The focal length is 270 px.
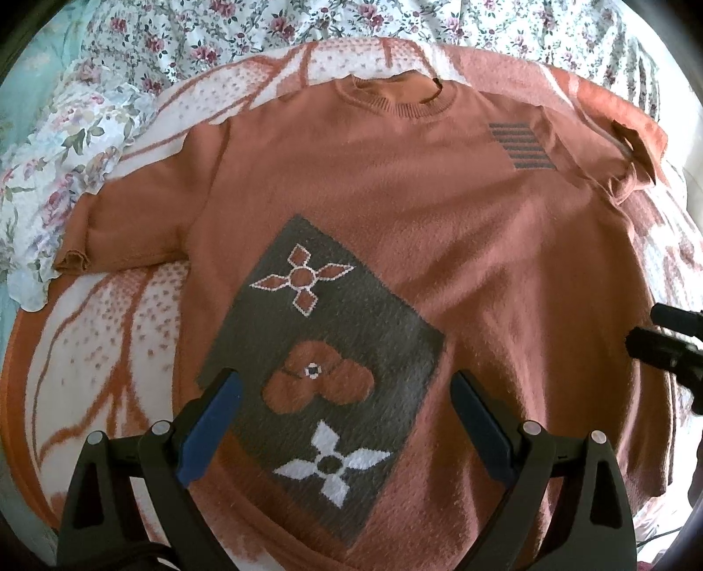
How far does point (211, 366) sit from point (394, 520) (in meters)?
0.174

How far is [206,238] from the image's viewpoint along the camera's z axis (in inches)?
8.99

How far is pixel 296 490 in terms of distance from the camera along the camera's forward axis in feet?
0.490

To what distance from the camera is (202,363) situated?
0.184 metres

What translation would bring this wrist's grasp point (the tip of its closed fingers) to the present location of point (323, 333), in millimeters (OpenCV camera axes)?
(-17, -7, 72)

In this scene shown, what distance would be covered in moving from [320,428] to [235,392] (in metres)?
0.093

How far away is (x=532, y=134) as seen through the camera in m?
0.268

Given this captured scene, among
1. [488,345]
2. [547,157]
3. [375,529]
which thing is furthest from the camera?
[547,157]

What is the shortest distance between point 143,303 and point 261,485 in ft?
0.628

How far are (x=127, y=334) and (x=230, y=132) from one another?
0.265 meters

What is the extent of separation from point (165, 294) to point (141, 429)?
0.409 ft

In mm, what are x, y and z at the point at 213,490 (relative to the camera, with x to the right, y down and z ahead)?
(-97, 142, 143)

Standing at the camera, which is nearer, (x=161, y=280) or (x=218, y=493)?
(x=218, y=493)

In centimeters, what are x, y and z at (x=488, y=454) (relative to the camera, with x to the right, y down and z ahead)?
(4.7, 5.3, 7.0)

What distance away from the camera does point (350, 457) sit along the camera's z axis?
162 millimetres

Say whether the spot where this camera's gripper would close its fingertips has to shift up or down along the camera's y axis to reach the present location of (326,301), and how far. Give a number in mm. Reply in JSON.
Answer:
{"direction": "up", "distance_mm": 31}

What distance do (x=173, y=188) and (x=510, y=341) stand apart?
1.258ft

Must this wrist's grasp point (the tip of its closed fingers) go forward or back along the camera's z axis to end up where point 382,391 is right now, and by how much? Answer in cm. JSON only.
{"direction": "forward", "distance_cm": 5.1}

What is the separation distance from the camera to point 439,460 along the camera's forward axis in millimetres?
159

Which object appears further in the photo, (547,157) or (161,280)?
(547,157)

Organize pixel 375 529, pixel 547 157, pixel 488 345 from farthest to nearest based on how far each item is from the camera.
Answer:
1. pixel 547 157
2. pixel 488 345
3. pixel 375 529

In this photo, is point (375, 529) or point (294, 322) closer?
point (375, 529)

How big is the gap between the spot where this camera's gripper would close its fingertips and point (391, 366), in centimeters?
6.9

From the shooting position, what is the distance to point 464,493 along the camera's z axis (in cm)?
14.2

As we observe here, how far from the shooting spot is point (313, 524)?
0.136 metres

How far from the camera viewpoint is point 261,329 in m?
0.200

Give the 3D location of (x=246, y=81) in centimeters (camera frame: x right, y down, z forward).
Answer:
(-15.3, -33.0, 30.2)
